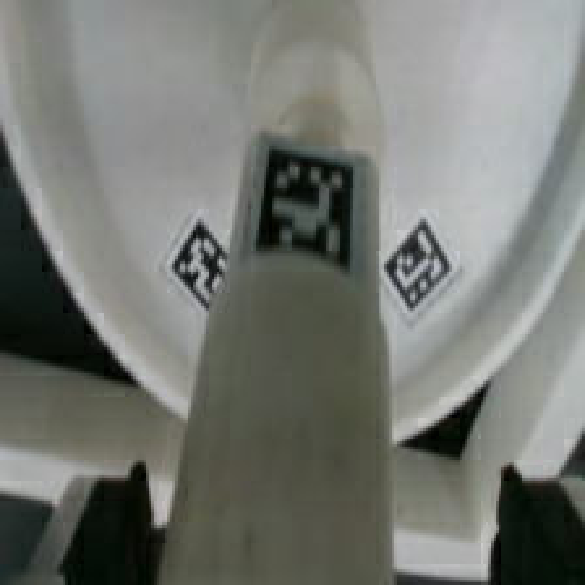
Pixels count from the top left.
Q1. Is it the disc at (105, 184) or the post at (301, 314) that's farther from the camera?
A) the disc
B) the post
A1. A

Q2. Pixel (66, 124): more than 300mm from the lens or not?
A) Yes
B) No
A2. B

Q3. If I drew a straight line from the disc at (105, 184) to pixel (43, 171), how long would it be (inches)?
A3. 0.8in

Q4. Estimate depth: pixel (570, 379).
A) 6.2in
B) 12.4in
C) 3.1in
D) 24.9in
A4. A

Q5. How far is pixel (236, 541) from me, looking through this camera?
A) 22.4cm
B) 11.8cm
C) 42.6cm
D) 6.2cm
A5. D

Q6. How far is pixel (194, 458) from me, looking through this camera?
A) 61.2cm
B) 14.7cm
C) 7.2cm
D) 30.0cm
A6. C

